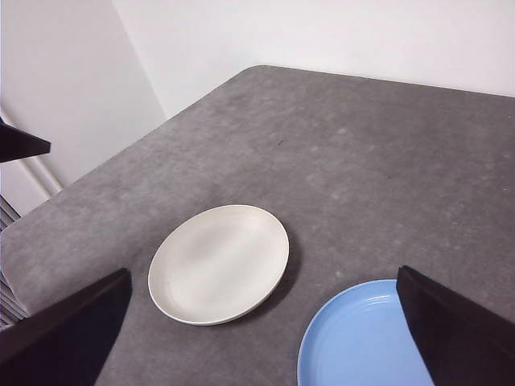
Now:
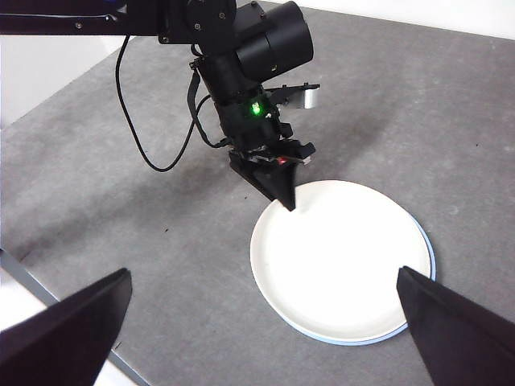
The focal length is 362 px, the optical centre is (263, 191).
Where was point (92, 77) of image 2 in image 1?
[145, 145]
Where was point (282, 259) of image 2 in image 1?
[326, 365]
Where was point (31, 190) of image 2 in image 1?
[71, 258]
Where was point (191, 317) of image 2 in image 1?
out of view
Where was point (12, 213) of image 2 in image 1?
[49, 282]
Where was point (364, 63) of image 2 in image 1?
[420, 134]
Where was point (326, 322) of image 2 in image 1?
out of view
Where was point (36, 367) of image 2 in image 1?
on the gripper
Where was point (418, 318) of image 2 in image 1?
on the gripper
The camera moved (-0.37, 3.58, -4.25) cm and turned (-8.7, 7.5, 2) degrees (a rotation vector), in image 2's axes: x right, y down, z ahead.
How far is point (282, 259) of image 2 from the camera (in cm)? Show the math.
Same point in image 1: (326, 365)
Lens distortion: small
Without the rotation = (326, 365) rotated by (8.7, -7.5, -2) degrees = (280, 298)
Disparity in y = 298 − 259 = 39 px
Pixels from centre = 298 − 191 = 107 px
Depth = (focal length × move down − pixels from centre × move ahead) ÷ disparity = (362 × 3.58 − 107 × (-4.25)) ÷ 39 = (1295.96 − (-454.75)) ÷ 39 = 1750.71 ÷ 39 = 44.9 cm
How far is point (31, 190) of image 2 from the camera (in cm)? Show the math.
Same point in image 1: (71, 258)
Lens distortion: small
Without the rotation = (71, 258) rotated by (8.7, -7.5, -2) degrees = (11, 213)
Disparity in y = 213 − 190 = 23 px
Pixels from centre = 213 − 191 = 22 px
Depth = (focal length × move down − pixels from centre × move ahead) ÷ disparity = (362 × 3.58 − 22 × (-4.25)) ÷ 23 = (1295.96 − (-93.5)) ÷ 23 = 1389.46 ÷ 23 = 60.4 cm
